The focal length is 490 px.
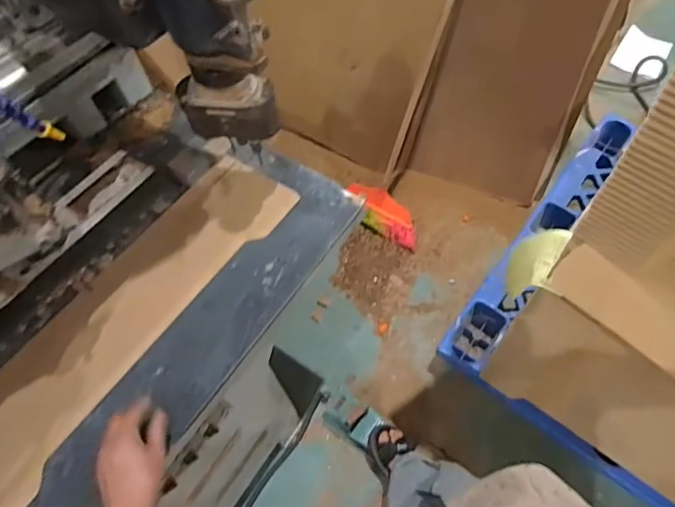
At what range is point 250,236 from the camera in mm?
862

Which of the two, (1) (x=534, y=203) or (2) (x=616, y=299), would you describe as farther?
(1) (x=534, y=203)

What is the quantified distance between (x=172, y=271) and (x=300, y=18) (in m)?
1.230

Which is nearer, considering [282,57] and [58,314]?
[58,314]

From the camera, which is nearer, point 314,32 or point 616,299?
point 616,299

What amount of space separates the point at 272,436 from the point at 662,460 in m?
1.407

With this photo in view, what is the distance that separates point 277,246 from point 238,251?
6.6 centimetres

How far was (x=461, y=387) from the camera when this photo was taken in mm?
1429

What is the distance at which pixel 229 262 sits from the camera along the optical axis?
84.5 centimetres

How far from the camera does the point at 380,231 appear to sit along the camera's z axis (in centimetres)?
178.5

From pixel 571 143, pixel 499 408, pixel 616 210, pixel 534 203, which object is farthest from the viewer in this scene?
pixel 571 143

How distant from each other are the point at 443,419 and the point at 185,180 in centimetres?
99.6

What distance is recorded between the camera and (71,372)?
0.763 m

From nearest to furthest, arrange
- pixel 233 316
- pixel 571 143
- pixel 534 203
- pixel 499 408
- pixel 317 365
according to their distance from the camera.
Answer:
pixel 233 316
pixel 499 408
pixel 317 365
pixel 534 203
pixel 571 143

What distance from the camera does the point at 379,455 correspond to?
1355 mm

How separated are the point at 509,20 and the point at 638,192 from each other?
1415 mm

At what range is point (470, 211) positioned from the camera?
1.877 meters

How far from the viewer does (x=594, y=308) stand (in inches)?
29.50

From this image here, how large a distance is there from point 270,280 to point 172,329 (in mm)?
167

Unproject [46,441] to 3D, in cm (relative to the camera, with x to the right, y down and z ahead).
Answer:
(-39.6, 25.5, 71.9)

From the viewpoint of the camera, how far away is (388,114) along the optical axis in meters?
1.852

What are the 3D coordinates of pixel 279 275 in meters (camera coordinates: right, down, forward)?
(-0.093, 0.035, 0.823)

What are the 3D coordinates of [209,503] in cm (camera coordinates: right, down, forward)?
(-27.4, 54.0, 112.7)
